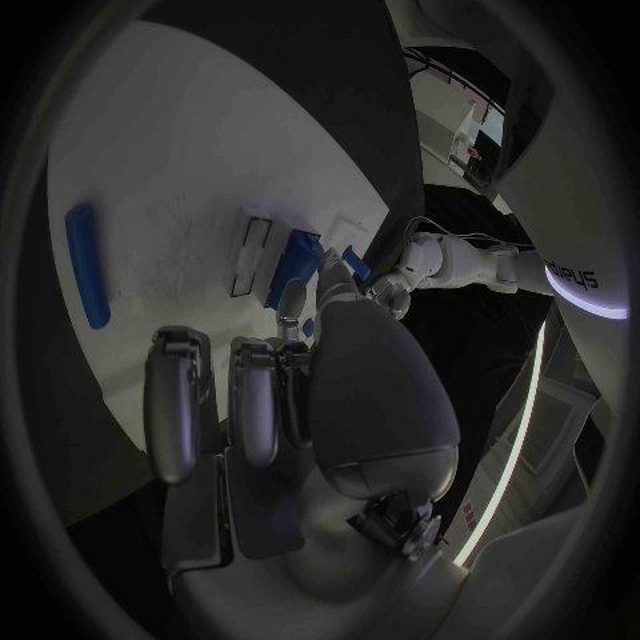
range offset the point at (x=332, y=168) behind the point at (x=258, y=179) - 0.044 m
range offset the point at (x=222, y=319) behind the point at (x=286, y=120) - 0.068 m
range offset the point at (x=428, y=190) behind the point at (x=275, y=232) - 0.962 m
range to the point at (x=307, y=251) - 0.135 m
